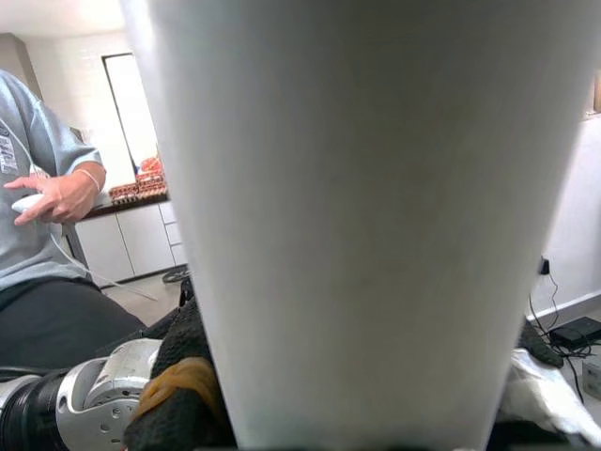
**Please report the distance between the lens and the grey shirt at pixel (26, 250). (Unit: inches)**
Somewhere near 31.3 inches.

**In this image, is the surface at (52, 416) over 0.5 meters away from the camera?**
No.

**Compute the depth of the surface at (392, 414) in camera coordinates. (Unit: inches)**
It's roughly 2.4 inches from the lens.

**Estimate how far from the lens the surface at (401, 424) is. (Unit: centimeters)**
Estimated at 6.1 centimeters.

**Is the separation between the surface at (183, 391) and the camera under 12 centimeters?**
Yes.

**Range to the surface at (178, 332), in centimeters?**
7.7 centimeters or so.

